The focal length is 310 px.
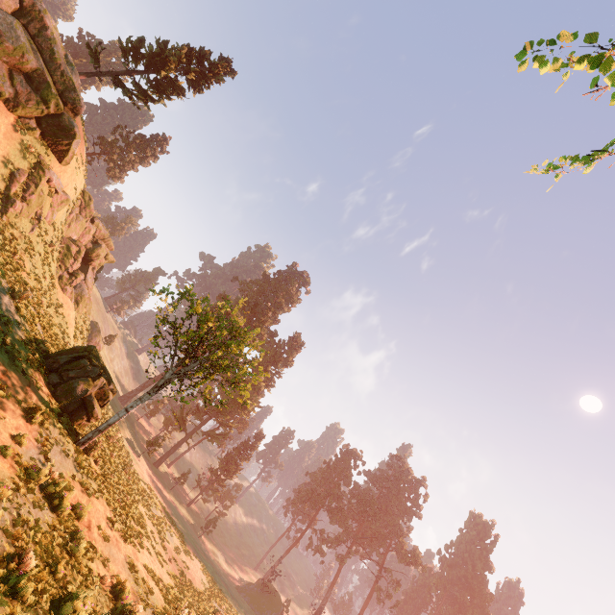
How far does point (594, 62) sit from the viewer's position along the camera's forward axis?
462cm

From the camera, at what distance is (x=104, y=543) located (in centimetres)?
1104

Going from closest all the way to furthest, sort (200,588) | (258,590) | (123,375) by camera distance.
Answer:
(200,588), (258,590), (123,375)

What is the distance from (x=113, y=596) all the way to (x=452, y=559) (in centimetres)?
8343

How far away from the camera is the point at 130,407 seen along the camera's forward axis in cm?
1462

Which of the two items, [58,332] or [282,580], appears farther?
[282,580]

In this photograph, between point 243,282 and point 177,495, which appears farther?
point 243,282

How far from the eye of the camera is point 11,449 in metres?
8.88

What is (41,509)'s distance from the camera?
8.59 metres

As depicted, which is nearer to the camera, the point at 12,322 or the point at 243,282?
the point at 12,322

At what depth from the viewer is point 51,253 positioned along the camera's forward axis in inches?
859

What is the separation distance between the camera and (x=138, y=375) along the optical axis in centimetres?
7825

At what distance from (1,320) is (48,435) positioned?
16.0 ft

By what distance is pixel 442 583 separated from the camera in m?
64.8

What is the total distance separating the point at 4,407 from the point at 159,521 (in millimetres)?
20716

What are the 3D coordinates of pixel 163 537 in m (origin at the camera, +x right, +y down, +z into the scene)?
(-11.27, 18.06, 24.12)

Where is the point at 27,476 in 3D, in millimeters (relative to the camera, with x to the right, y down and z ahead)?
(-8156, 4910, 8953)

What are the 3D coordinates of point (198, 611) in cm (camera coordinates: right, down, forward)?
(-658, 1834, 1855)

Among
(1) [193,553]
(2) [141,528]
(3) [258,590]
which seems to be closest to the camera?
(2) [141,528]

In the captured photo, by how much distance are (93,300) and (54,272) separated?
4382 cm

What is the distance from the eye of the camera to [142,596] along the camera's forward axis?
10977mm

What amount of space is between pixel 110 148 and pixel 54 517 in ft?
190

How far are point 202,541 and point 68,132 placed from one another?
52.8 meters
